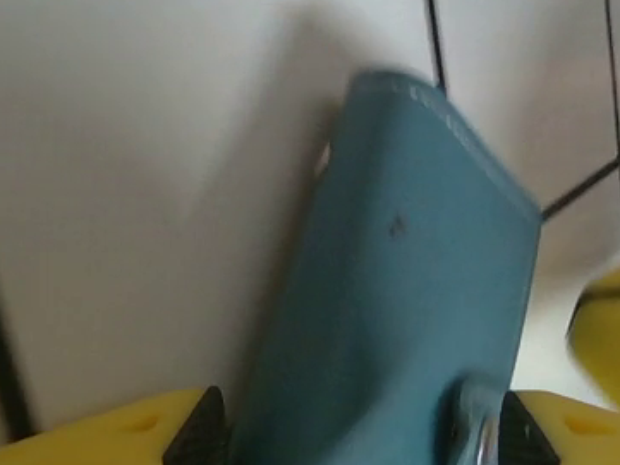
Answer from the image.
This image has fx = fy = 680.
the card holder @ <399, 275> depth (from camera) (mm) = 103
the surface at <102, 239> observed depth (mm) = 92
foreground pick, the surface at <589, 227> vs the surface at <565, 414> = surface at <565, 414>
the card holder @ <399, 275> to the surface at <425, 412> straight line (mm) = 24
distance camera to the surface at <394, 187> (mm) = 101
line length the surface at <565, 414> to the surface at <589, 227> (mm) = 140
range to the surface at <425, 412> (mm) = 110
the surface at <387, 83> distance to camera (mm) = 103
